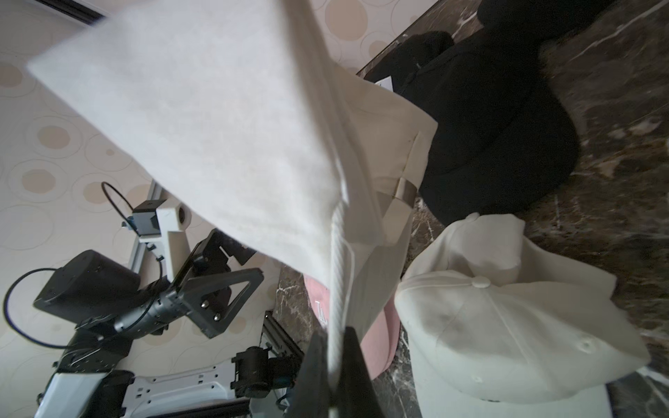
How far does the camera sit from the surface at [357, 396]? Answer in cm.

about 6.1 centimeters

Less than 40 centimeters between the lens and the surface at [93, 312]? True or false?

true

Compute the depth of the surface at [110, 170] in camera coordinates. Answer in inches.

about 26.2 inches

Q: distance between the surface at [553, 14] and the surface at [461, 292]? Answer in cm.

about 30.4 centimeters

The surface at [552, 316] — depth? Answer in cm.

about 14.9 centimeters

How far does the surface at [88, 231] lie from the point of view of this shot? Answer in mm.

about 641 millimeters

